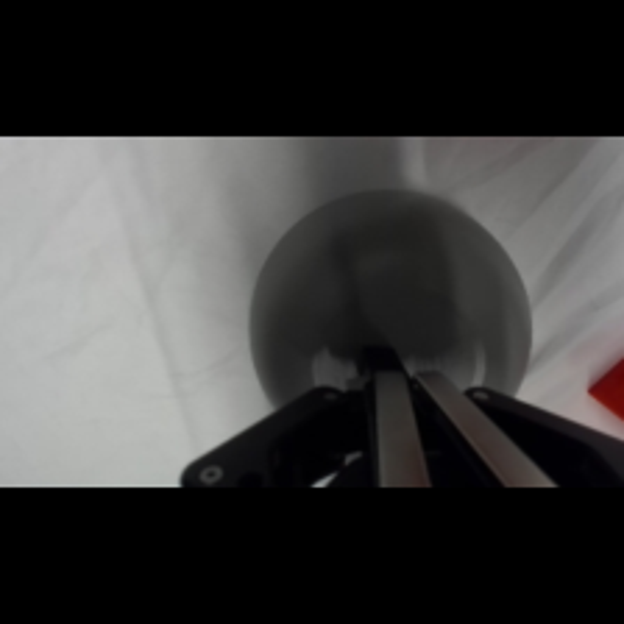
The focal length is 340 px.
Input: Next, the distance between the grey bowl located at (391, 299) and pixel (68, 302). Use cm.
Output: 21.8
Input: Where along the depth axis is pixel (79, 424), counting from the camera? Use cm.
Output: 25.6
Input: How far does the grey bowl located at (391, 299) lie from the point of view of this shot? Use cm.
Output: 15.4
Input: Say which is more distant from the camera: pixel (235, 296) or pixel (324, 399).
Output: pixel (235, 296)
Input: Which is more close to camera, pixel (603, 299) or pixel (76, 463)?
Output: pixel (603, 299)
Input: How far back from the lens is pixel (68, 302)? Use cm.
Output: 23.1
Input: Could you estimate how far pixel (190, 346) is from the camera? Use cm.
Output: 23.6
